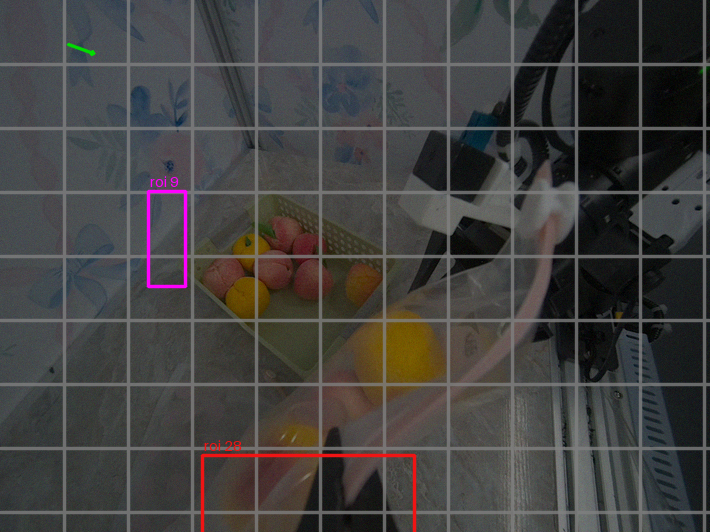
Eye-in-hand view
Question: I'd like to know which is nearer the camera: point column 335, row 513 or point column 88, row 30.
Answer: Point column 335, row 513, it seems.

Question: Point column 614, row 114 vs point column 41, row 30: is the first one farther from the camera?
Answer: nope

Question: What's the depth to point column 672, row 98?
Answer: About 0.143 meters from the camera.

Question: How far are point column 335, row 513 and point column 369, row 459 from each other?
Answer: Roughly 0.017 meters in a straight line.

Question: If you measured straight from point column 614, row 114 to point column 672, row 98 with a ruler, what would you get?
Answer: About 0.021 meters apart.

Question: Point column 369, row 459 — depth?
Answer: Somewhere near 0.077 meters.

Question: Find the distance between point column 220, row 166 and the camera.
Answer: Around 0.745 meters.

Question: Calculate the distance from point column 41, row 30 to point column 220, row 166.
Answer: roughly 0.362 meters

